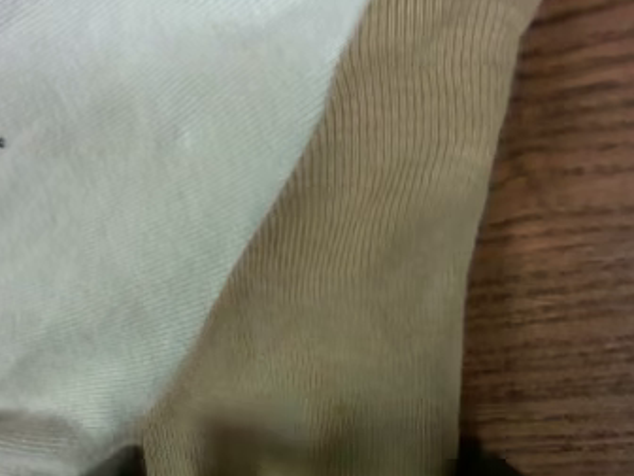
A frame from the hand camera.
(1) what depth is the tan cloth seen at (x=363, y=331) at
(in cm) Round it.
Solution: About 9 centimetres from the camera.
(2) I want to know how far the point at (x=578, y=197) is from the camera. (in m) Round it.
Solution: I'd say 0.09 metres.
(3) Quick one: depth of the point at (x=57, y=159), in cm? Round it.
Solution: Somewhere near 11 centimetres.
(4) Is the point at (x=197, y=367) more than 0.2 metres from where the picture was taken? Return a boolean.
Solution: False
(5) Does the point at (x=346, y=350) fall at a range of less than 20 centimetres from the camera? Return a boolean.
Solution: True
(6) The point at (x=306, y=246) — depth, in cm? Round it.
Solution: It's 9 centimetres away.
